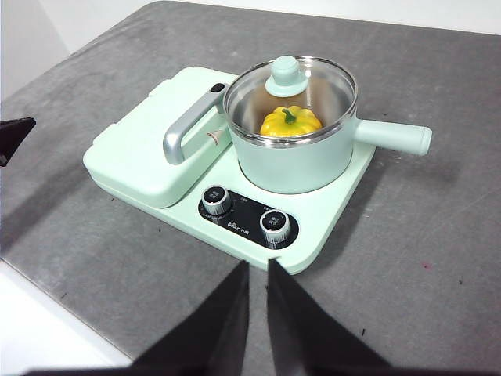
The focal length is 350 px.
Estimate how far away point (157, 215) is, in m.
0.46
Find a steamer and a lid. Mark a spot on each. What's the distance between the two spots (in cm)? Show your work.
Steamer: at (301, 160), depth ≈ 39.2 cm
Lid: at (286, 78), depth ≈ 39.0 cm
Gap across the image ≈ 9.2 cm
Depth gap = 39.2 - 39.0 = 0.2 cm
Total distance = √(gap across the image² + depth gap²) = √(9.2² + 0.2²) = 9.2 cm
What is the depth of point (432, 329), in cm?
36.5
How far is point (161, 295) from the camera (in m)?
0.44
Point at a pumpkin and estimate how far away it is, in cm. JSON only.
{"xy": [290, 121], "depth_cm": 44.2}
